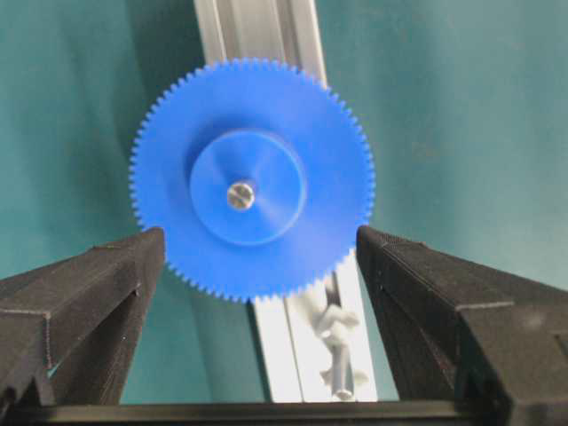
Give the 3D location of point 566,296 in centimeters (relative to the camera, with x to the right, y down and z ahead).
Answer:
(5.1, 1.5, 9.9)

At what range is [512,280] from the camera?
0.11 metres

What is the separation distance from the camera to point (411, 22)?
0.31 meters

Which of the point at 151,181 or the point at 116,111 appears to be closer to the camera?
the point at 151,181

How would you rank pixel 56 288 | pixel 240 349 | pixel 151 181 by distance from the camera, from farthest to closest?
pixel 240 349, pixel 151 181, pixel 56 288

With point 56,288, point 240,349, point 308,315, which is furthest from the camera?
point 240,349

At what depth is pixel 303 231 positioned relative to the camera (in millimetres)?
286

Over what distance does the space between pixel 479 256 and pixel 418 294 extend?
244 millimetres

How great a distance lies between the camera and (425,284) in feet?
0.36

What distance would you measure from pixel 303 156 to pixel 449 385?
172 mm

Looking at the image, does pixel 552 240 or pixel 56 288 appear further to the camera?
pixel 552 240

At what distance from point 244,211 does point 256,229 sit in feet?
0.04

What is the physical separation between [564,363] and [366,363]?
0.24 m

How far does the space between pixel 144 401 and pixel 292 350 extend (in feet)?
0.39

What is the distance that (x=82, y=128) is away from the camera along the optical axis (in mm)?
344

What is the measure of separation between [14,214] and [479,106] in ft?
0.95

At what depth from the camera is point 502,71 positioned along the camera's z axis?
31.3 centimetres

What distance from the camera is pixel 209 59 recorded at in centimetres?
29.5

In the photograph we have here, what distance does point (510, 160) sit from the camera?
0.32 m

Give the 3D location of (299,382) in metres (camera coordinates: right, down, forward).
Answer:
(0.015, 0.102, 0.332)

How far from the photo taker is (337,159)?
278mm

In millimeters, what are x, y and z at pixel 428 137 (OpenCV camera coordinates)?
(89, -41, 325)

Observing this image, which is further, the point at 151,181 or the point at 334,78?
the point at 334,78
